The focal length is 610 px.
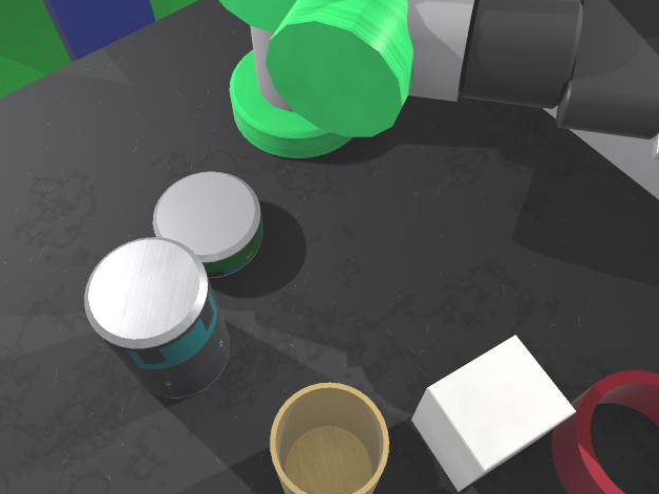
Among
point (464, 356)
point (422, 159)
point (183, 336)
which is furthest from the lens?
point (422, 159)

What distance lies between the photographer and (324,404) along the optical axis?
0.380 m

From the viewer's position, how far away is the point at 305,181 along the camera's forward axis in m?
0.537

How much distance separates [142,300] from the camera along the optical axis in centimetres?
35.9

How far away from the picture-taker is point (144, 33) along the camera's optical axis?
2.060ft

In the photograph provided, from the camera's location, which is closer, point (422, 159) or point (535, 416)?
point (535, 416)

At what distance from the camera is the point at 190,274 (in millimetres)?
368

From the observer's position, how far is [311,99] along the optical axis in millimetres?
413

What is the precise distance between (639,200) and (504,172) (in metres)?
0.114

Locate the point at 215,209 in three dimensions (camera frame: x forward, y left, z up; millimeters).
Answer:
(480, 90, 30)

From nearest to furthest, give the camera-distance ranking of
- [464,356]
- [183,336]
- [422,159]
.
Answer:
[183,336], [464,356], [422,159]

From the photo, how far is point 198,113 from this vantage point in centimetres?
57.5

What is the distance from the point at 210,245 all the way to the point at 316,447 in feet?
0.545

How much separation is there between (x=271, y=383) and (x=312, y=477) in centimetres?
7.3

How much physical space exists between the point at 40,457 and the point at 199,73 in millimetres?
371

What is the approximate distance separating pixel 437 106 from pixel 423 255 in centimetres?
16.2

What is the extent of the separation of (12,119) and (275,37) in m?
0.327

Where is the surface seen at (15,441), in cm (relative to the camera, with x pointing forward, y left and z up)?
(42.5, 22.1, -13.6)

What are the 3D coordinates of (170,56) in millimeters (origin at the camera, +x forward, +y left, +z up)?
(612, 160, 192)

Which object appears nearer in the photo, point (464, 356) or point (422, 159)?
point (464, 356)

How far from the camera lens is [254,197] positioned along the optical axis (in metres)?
0.488

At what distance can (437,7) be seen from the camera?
0.373 meters

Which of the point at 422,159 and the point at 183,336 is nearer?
the point at 183,336
